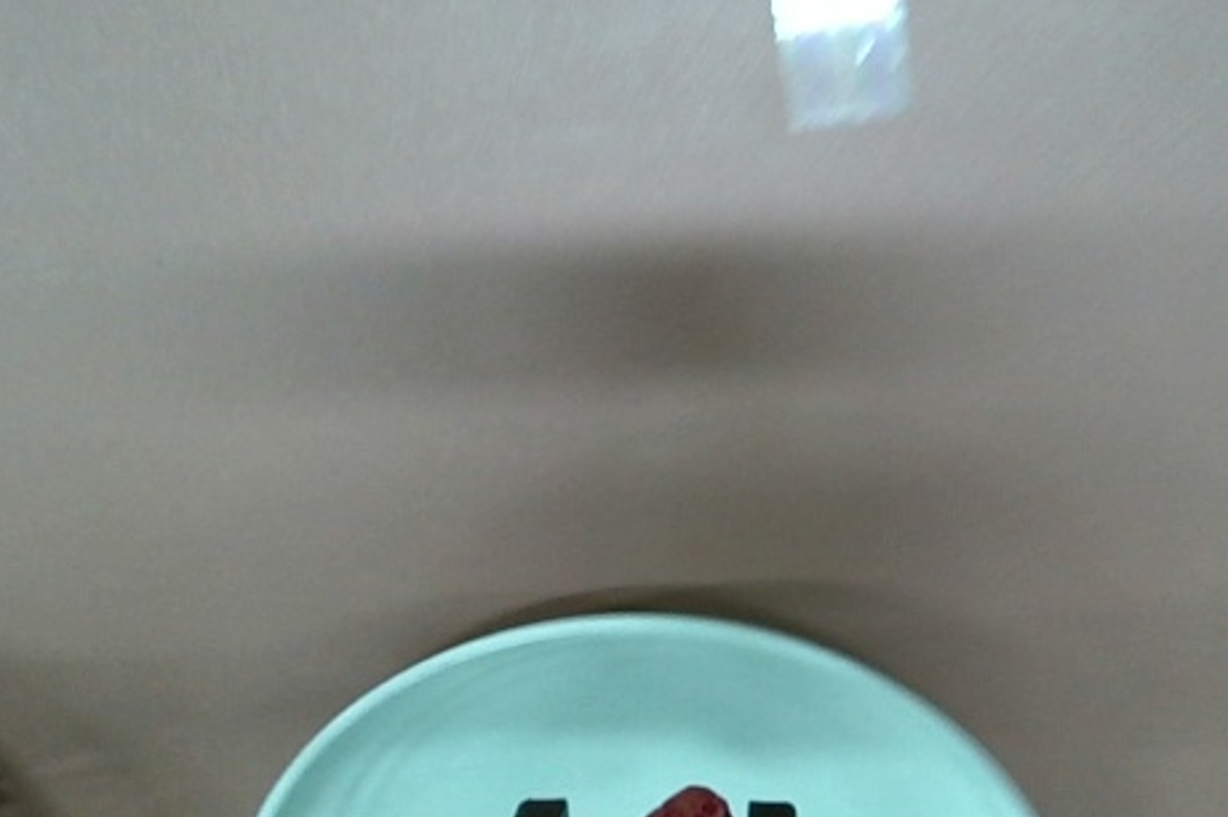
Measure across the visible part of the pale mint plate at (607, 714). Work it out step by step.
Actual size ~ 16.5 cm
Edge pixels: (274, 792), (1024, 798)
Size in the image = sqrt((1024 - 274)**2 + (798 - 792)**2) = 750 px
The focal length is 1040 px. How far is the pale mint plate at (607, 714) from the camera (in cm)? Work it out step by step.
Distance = focal length * actual size / size in the image = 1040 * 16.5 / 750 = 22.9 cm
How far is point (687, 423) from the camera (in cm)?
22.7
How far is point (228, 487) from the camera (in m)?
0.233
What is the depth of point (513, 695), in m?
0.238
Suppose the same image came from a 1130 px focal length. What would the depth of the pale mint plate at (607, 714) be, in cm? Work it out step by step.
Distance = focal length * actual size / size in the image = 1130 * 16.5 / 750 = 24.9 cm
